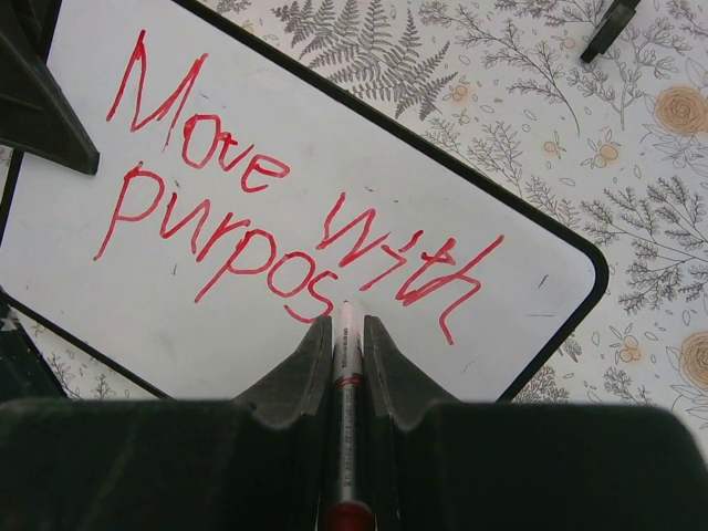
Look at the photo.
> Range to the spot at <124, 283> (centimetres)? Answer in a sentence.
The spot at <124, 283> appears at a camera distance of 25 centimetres.
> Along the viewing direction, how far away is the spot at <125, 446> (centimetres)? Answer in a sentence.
The depth of the spot at <125, 446> is 3 centimetres.
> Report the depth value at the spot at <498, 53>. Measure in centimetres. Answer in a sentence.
Along the camera's viewing axis, the spot at <498, 53> is 33 centimetres out.
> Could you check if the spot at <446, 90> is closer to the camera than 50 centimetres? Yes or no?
Yes
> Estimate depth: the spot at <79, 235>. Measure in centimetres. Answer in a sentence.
The z-distance from the camera to the spot at <79, 235> is 24 centimetres.
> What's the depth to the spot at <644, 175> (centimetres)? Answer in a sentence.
Seen from the camera, the spot at <644, 175> lies at a depth of 31 centimetres.
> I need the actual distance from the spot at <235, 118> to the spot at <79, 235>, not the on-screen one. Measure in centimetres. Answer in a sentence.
From the spot at <235, 118> to the spot at <79, 235> it is 12 centimetres.
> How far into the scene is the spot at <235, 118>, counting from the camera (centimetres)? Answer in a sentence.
The depth of the spot at <235, 118> is 21 centimetres.
